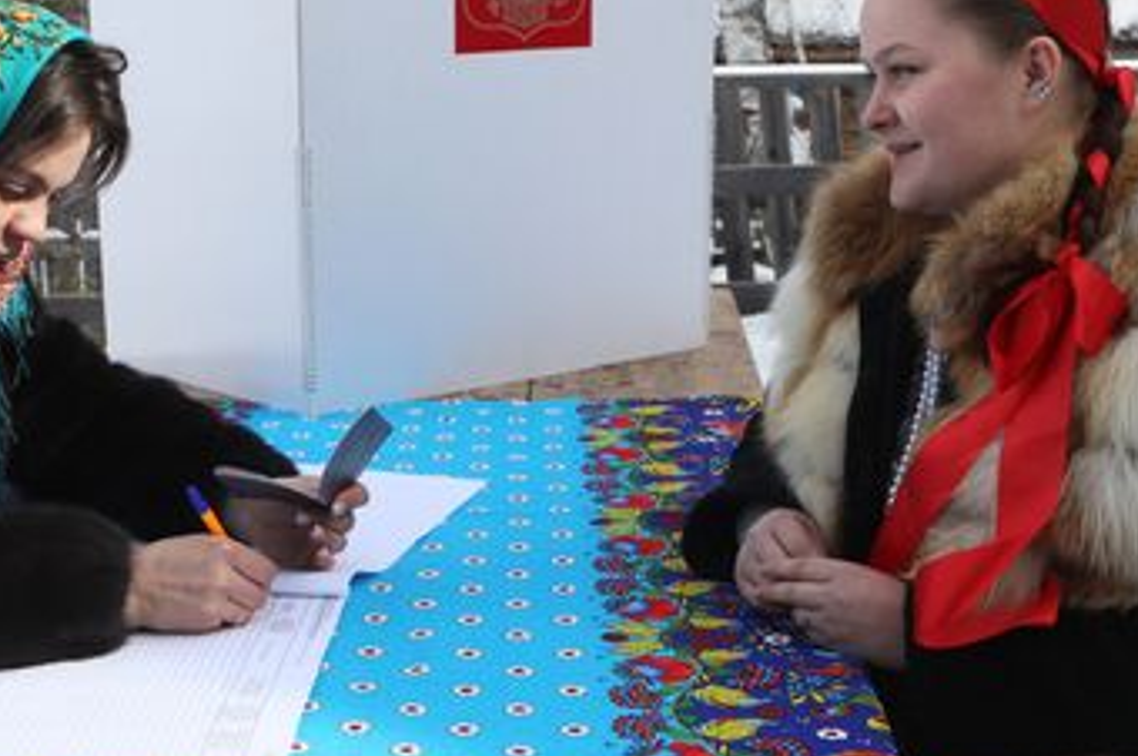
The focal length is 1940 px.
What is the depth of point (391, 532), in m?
1.946
